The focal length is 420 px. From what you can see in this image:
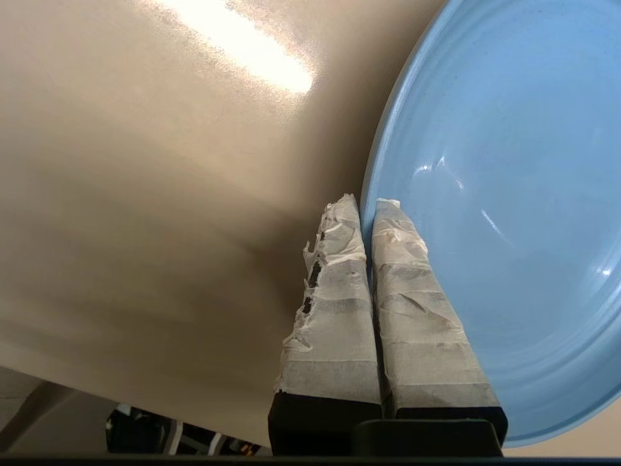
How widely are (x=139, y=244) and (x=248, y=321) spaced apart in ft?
0.157

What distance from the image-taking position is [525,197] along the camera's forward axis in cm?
16.8

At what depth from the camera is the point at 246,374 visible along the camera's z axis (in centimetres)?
16.5

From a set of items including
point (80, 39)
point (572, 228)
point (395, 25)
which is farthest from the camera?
point (572, 228)

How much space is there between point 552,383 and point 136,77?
202mm

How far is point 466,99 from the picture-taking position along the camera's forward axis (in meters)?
0.145

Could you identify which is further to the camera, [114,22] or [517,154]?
[517,154]

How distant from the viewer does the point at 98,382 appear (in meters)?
0.150

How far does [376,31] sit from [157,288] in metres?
0.116

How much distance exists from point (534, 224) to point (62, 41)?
179 millimetres

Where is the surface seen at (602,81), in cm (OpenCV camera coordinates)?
(11.6, -6.0, 16.0)

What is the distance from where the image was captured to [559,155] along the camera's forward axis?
16.6 centimetres

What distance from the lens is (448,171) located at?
0.153 meters

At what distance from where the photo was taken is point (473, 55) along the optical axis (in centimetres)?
13.8

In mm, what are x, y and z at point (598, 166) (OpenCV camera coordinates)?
(123, -28, 174)

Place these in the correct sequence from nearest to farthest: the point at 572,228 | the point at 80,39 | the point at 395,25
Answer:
the point at 80,39, the point at 395,25, the point at 572,228

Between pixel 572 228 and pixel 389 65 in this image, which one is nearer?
pixel 389 65

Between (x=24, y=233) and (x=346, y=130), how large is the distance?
4.24 inches

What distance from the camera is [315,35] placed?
13.8cm

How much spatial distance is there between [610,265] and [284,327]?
0.154 meters

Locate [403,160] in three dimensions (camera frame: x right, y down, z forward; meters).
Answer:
(0.032, -0.025, 0.143)

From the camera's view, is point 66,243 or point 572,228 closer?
point 66,243

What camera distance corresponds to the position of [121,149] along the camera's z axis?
0.430 feet
